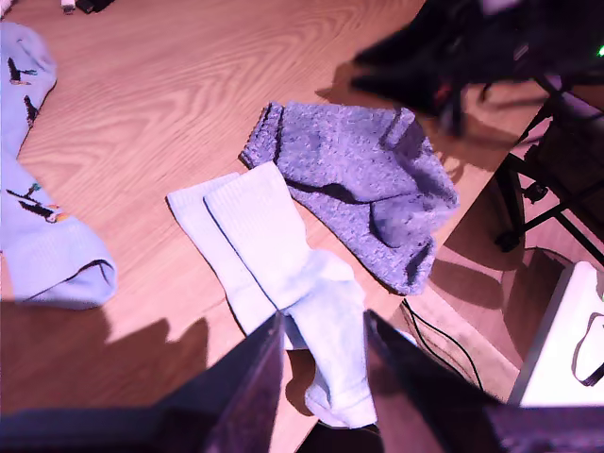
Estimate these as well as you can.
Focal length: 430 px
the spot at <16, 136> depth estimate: 12.7 inches
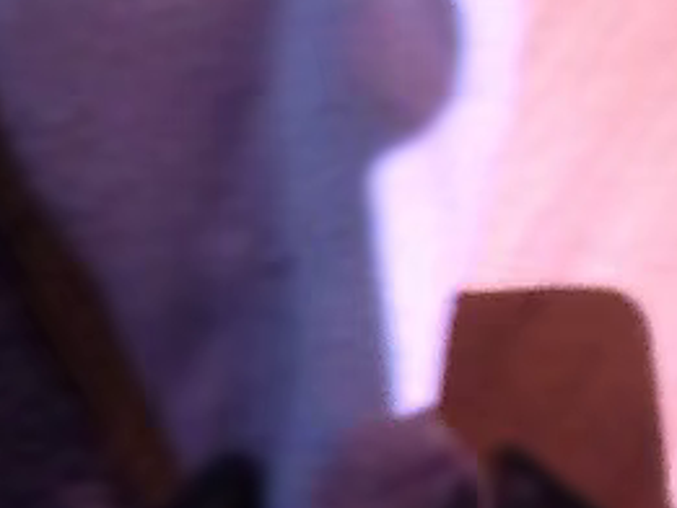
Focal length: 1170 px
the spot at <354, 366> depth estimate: 4.6 inches
